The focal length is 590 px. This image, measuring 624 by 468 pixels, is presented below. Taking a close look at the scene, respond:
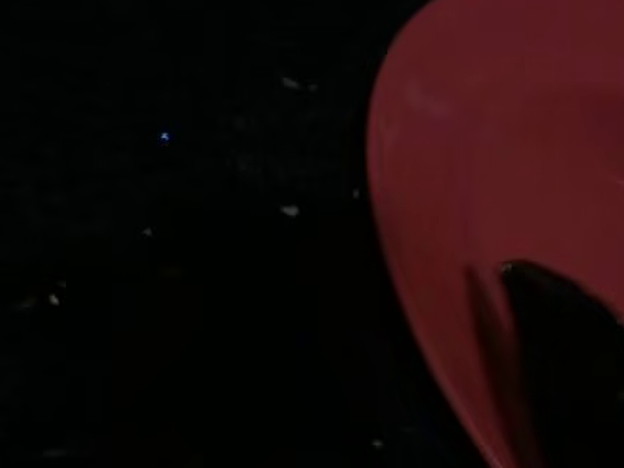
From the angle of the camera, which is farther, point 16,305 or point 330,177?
point 330,177

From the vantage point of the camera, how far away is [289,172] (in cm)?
14.5

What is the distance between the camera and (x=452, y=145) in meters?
0.140

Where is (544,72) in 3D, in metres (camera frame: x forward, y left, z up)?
(0.167, -0.067, 0.047)

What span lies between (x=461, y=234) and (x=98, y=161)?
82mm

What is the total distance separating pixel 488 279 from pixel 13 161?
104mm

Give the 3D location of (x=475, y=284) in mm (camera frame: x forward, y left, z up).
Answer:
(117, -33, -10)

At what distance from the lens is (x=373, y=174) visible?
11.8 cm

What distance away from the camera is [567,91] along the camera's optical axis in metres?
0.169

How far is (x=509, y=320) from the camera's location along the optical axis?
10.7 cm

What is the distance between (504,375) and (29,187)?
0.101 meters

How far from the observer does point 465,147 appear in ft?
0.465

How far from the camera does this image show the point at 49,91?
135 mm

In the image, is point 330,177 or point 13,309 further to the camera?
point 330,177

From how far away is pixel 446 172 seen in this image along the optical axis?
13.6 centimetres

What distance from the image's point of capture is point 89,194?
4.88 inches

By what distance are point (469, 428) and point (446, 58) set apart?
9.7 centimetres

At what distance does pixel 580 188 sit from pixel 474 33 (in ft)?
0.167

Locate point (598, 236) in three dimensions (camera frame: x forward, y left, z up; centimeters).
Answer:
(15.2, -7.5, 0.0)

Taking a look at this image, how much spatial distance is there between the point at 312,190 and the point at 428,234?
3.6 centimetres
